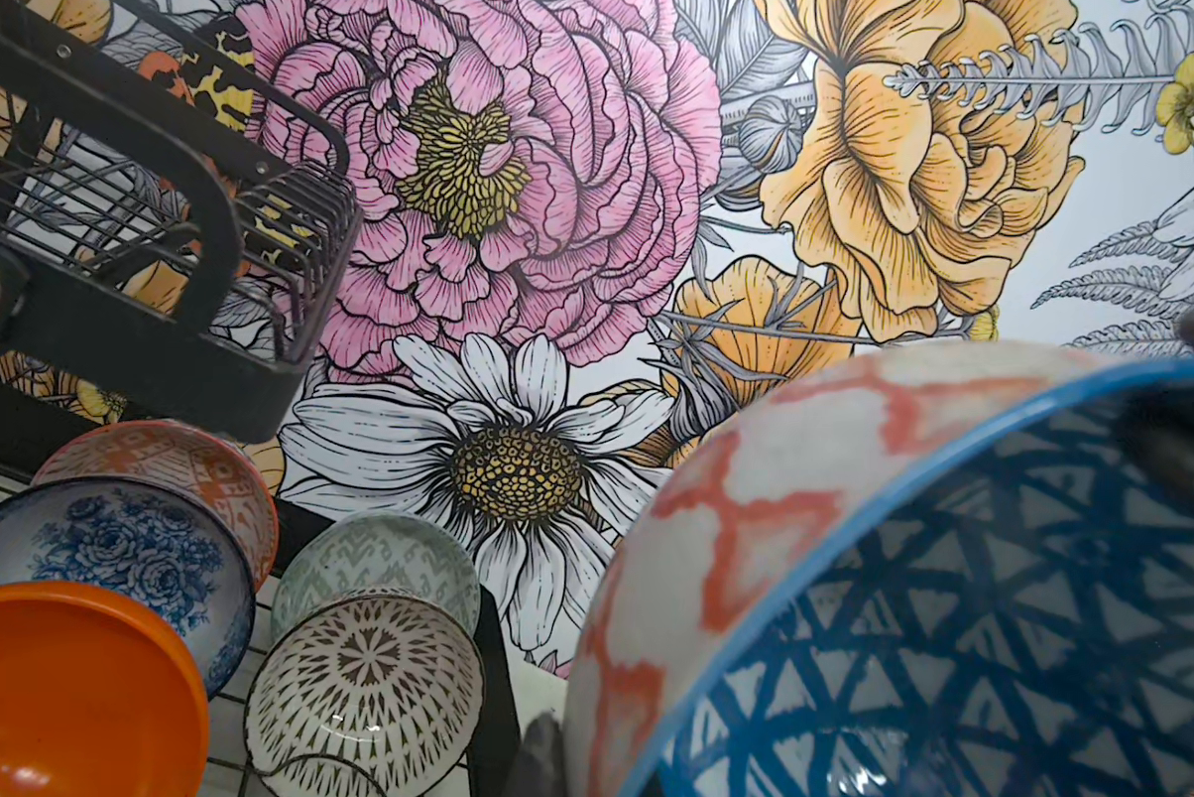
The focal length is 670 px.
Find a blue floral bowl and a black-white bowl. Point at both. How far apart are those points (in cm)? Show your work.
Blue floral bowl: at (111, 545), depth ≈ 31.9 cm
Black-white bowl: at (370, 700), depth ≈ 37.5 cm
Gap in the image plane ≈ 14.1 cm
Depth gap = 37.5 - 31.9 = 5.6 cm
Total distance = sqrt(gap in the image plane^2 + depth gap^2) = sqrt(14.1^2 + 5.6^2) = 15.2 cm
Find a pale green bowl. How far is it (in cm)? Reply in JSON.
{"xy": [377, 560], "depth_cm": 38.6}
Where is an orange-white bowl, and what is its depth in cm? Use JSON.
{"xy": [161, 463], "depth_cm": 31.3}
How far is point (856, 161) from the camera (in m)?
0.515
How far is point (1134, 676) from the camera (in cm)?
12.0
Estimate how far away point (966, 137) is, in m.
0.524
